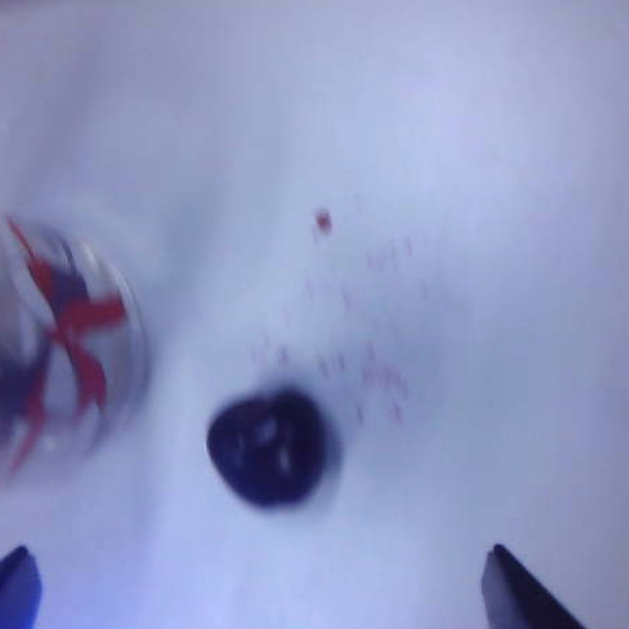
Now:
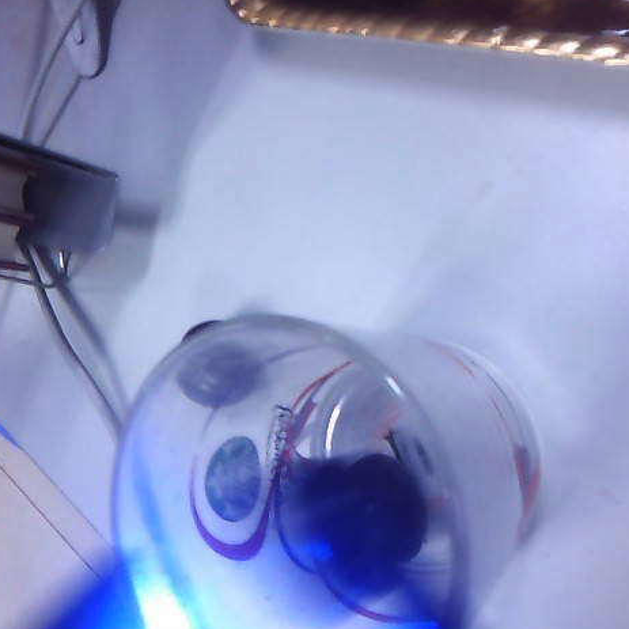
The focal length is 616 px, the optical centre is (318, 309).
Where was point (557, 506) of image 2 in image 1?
[164, 345]
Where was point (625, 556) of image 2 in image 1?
[226, 363]
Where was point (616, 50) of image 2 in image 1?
out of view
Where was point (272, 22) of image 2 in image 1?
out of view
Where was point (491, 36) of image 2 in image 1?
out of view
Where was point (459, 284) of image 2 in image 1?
[39, 180]
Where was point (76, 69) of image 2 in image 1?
out of view
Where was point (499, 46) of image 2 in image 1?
out of view
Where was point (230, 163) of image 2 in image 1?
out of view
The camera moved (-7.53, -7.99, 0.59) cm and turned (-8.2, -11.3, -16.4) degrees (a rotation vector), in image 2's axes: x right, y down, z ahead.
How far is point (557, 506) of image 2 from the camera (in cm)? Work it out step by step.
In image 1: (164, 345)
Lens distortion: small
Without the rotation = (164, 345) rotated by (8.2, 11.3, 16.4) degrees = (295, 231)
Disparity in y = 231 − 506 = -275 px
Pixels from centre = 231 − 309 = -78 px
Depth = (focal length × move down − pixels from centre × move ahead) / disparity = (616 × (-7.99) − (-78) × 0.59) / (-275) = (-4921.84 − (-46.02)) / (-275) = -4875.82 / (-275) = 17.7 cm
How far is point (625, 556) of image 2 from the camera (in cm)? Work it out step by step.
In image 1: (226, 363)
Lens distortion: small
Without the rotation = (226, 363) rotated by (8.2, 11.3, 16.4) degrees = (348, 265)
Disparity in y = 265 − 556 = -291 px
Pixels from centre = 265 − 309 = -44 px
Depth = (focal length × move down − pixels from centre × move ahead) / disparity = (616 × (-7.99) − (-44) × 0.59) / (-291) = (-4921.84 − (-25.96)) / (-291) = -4895.88 / (-291) = 16.8 cm
